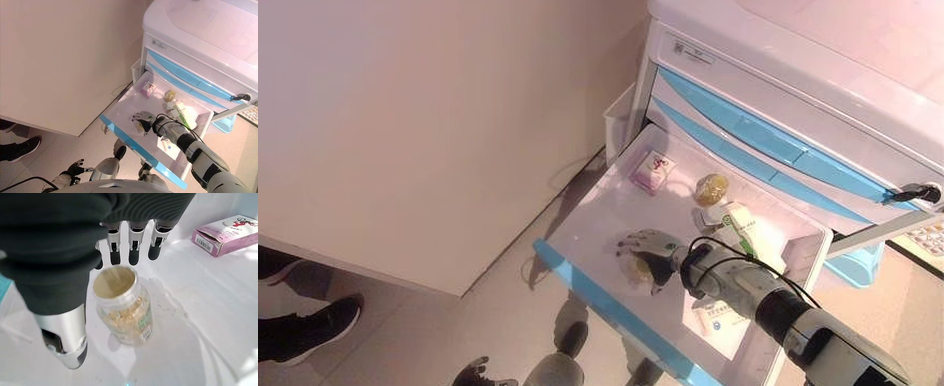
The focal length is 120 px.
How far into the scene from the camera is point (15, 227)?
0.120ft

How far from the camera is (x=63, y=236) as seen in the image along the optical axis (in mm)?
41

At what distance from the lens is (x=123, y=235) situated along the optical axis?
0.241 metres

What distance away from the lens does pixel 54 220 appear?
0.038 metres

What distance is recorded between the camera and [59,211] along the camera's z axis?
3.7cm

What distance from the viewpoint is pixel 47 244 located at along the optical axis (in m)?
0.040

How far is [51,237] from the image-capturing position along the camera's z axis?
3.9 centimetres

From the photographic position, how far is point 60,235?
0.132ft

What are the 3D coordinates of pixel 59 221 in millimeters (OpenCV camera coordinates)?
(-21, -22, 39)

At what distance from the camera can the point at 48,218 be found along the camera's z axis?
37 millimetres
